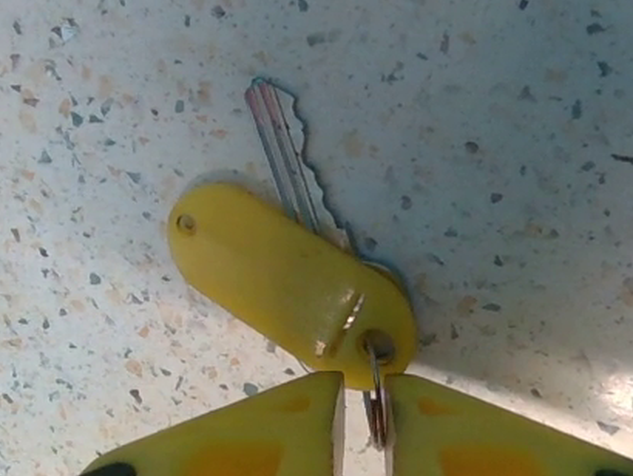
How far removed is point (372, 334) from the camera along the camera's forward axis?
0.099 metres

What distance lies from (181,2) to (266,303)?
0.172ft

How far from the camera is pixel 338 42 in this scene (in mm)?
91

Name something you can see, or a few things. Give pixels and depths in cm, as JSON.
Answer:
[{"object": "yellow-headed key", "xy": [286, 265], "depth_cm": 10.2}, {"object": "bench", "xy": [556, 48], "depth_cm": 8.0}]

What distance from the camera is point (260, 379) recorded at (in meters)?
0.118

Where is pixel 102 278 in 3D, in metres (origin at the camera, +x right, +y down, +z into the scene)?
(-0.043, 0.008, 0.124)

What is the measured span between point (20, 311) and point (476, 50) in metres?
0.110

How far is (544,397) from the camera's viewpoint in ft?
0.322

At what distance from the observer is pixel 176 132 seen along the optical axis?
10.7cm

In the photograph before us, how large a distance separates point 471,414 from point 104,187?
3.10 inches

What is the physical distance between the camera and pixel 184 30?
0.099 meters

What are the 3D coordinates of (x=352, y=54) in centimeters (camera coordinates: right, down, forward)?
(0.6, -2.8, 9.1)

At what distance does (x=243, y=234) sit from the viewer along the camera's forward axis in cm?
10.4

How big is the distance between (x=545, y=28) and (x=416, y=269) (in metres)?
0.042

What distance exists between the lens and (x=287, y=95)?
0.315 ft

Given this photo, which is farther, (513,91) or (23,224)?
(23,224)

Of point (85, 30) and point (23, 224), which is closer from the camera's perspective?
point (85, 30)

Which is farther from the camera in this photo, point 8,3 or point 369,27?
point 8,3
